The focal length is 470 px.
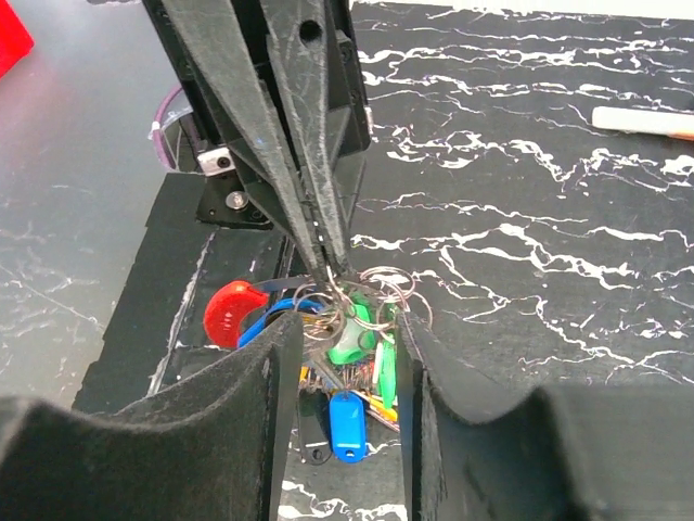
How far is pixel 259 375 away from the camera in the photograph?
0.309 ft

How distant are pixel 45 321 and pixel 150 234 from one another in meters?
0.103

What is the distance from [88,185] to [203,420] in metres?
0.453

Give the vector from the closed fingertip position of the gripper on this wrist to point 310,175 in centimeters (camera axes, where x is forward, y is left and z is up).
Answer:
(0.3, 1.1, 4.6)

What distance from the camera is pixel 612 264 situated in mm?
376

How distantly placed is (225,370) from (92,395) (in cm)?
29.5

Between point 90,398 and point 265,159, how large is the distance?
10.65 inches

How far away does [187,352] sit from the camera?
0.353 meters

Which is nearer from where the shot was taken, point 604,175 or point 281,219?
point 281,219

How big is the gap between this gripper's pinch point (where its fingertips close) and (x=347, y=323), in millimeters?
20

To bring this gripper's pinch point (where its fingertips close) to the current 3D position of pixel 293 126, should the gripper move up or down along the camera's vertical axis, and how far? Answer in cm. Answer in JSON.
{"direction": "up", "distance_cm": 6.2}

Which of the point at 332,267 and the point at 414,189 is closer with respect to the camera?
the point at 332,267

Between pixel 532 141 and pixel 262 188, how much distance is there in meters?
0.347

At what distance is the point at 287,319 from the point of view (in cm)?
13.4

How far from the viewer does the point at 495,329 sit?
350 mm

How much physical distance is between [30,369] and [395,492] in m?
0.275

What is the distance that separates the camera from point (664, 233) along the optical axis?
1.281ft

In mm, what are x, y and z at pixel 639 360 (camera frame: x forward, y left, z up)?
(331, -214, -74)

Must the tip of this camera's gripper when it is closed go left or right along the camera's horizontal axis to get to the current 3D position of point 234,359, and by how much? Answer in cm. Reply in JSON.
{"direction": "left", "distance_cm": 2.4}

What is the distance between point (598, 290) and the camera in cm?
36.4

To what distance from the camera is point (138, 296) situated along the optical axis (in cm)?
37.9

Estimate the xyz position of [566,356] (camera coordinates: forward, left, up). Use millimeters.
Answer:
(336, -161, -70)

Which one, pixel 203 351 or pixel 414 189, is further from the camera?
pixel 414 189

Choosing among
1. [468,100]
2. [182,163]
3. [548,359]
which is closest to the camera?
[548,359]

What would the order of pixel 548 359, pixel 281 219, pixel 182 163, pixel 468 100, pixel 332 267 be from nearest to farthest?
pixel 332 267 < pixel 281 219 < pixel 548 359 < pixel 182 163 < pixel 468 100

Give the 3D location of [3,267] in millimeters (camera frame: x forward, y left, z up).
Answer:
(403, 285, -6)

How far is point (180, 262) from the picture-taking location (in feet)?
1.297
